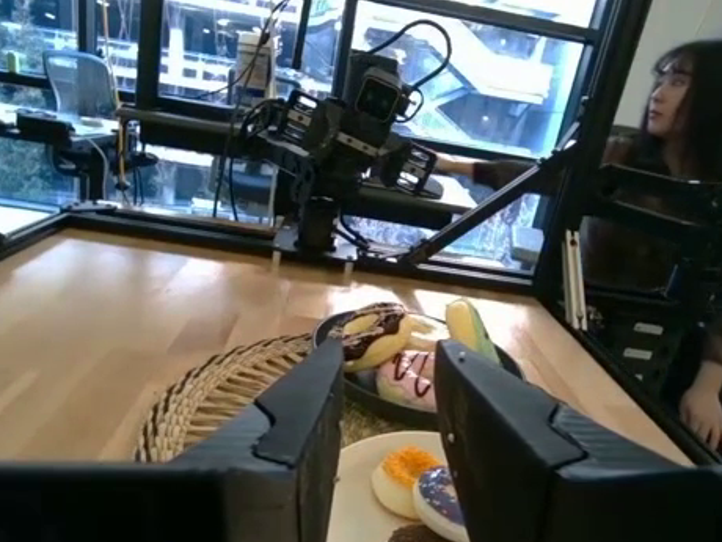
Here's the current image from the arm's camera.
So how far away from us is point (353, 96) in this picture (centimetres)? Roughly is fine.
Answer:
I'd say 62 cm.
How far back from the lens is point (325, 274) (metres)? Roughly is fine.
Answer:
About 0.74 m from the camera.
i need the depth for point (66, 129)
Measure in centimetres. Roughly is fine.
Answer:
Somewhere near 182 cm.
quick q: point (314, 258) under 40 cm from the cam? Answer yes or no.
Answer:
No.
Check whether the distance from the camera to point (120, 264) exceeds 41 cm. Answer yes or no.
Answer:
Yes.
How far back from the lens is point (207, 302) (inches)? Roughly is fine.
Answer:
Looks like 23 in.
